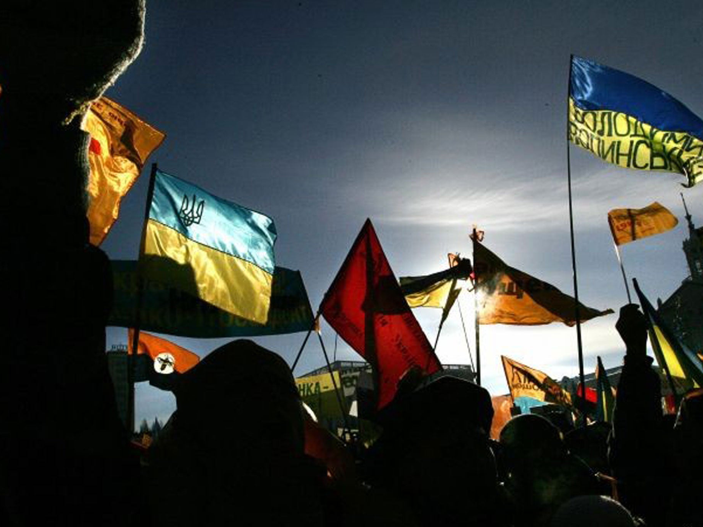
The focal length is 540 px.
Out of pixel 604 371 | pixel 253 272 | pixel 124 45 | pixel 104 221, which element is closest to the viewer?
pixel 124 45

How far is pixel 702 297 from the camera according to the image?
58.9 m

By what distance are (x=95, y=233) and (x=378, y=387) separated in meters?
3.24

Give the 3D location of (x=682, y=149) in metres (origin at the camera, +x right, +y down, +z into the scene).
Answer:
(4.28, -1.48, 7.09)

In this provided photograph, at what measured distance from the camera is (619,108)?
7.47m

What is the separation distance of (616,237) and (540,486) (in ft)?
20.9

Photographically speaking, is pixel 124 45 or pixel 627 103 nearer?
pixel 124 45

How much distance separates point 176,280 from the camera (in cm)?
566

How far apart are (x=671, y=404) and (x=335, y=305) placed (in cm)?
1222

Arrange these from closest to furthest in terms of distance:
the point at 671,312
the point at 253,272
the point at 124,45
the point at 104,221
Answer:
the point at 124,45
the point at 104,221
the point at 253,272
the point at 671,312

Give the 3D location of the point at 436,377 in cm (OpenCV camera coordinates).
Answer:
(41, 55, 258)

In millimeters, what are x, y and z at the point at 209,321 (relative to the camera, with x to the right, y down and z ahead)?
(-1761, 715, 6598)

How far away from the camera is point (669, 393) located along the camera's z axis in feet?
83.6

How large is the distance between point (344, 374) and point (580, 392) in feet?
29.4

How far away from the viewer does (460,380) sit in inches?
97.2

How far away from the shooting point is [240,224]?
693 centimetres

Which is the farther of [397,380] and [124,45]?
[397,380]

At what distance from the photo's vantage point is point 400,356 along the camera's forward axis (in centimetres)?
578

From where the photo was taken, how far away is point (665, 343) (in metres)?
7.79

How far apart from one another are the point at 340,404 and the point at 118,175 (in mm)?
3506

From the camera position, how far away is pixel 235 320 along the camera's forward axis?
6.86 meters

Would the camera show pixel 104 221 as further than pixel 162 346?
No

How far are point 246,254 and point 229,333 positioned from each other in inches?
40.1
